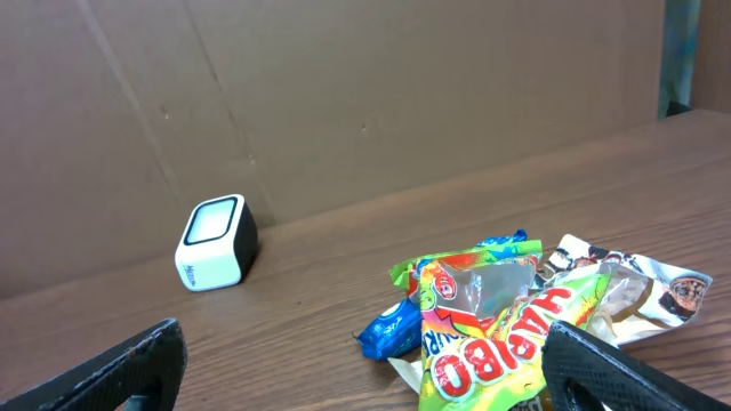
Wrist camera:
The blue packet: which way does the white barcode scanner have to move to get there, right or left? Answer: Right
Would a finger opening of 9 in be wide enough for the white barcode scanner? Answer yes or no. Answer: Yes
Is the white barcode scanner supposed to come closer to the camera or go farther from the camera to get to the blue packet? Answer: Closer
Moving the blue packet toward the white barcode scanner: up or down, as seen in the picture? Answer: Up
